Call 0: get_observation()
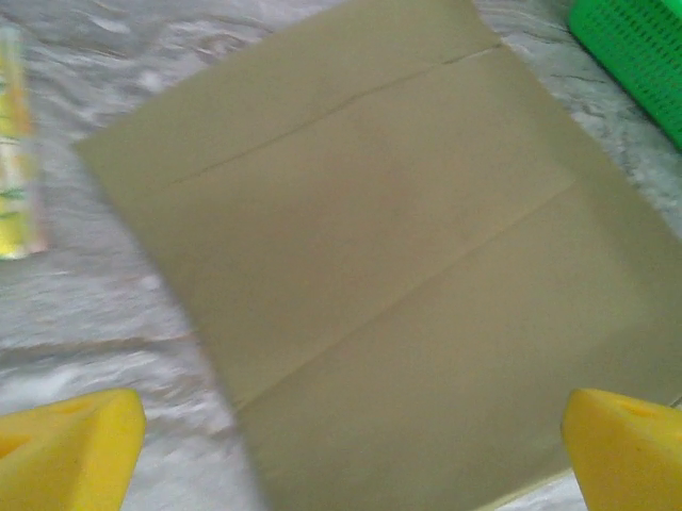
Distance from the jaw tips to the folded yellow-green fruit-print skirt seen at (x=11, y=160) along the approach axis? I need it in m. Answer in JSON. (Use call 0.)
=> {"value_m": 0.192}
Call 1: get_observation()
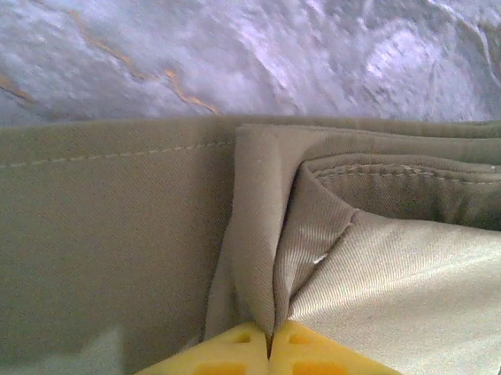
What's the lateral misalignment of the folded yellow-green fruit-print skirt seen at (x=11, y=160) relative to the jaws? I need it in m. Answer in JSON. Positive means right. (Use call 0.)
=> {"right_m": -0.216}
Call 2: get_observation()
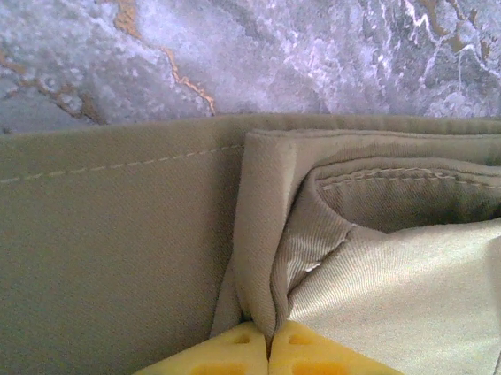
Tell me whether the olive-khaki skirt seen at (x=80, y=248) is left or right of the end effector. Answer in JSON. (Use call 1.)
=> {"value": "left"}
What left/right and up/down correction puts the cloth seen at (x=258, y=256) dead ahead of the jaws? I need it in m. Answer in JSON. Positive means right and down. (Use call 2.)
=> {"right_m": -0.002, "down_m": -0.028}
